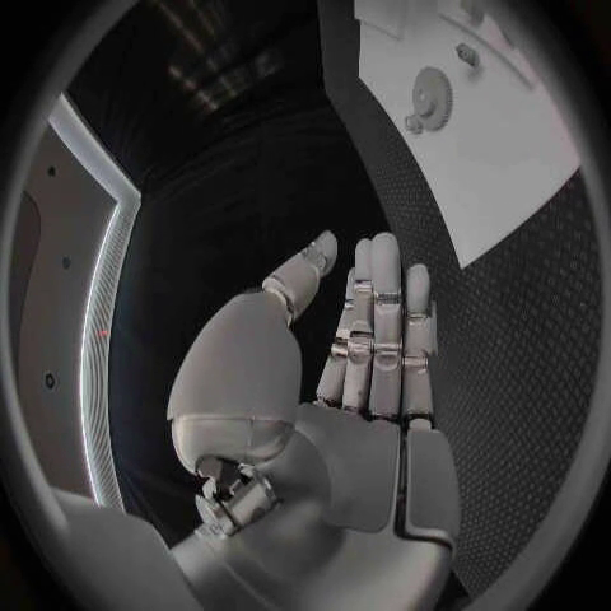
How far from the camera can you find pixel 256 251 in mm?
697

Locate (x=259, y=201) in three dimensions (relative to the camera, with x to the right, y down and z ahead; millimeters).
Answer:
(-233, -398, 741)

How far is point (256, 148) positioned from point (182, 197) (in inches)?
22.97

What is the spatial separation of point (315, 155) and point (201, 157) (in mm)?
930

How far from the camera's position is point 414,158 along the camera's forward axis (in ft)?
0.600

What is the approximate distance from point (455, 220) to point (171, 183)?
1703 millimetres

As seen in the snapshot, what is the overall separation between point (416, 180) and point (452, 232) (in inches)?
3.37

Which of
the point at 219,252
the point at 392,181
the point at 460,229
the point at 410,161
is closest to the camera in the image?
the point at 460,229

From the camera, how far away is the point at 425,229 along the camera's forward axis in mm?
209

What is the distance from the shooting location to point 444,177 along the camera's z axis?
0.465 feet

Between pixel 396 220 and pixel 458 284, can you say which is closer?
pixel 458 284

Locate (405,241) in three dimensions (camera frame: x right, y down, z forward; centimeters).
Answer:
(17.1, -9.3, 27.0)

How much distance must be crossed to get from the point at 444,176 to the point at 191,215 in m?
1.166

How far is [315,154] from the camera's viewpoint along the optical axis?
28.34 inches

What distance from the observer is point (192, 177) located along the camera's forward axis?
0.943m

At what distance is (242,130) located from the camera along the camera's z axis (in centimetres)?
90.8

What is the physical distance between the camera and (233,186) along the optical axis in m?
0.818

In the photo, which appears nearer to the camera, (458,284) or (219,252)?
(458,284)

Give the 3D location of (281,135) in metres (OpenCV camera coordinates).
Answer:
(-0.151, -0.781, 0.796)

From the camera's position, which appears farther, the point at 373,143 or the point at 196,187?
the point at 196,187

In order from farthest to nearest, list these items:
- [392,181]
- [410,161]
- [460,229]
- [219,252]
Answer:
1. [219,252]
2. [392,181]
3. [410,161]
4. [460,229]

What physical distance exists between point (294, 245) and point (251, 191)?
382 mm

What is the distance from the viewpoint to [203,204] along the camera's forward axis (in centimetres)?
85.3
